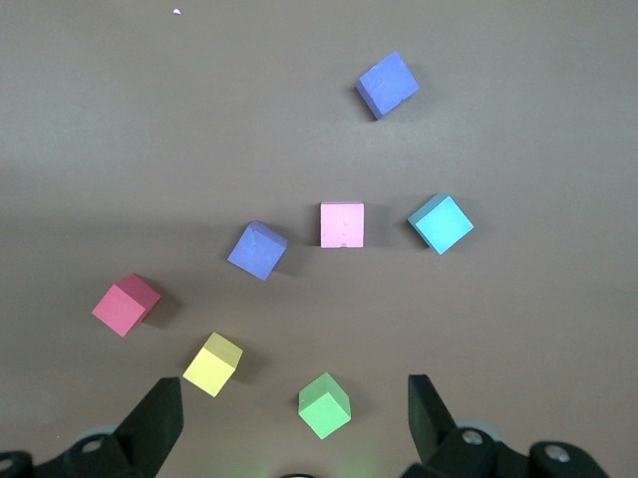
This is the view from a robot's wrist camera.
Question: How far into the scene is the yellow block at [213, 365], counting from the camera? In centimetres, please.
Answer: 57.7

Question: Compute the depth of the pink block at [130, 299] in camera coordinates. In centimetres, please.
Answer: 55.7

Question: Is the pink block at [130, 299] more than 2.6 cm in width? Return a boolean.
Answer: true

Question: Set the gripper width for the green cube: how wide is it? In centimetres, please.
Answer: 7.6

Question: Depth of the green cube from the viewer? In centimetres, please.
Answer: 58.9

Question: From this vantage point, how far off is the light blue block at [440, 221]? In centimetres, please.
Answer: 53.4

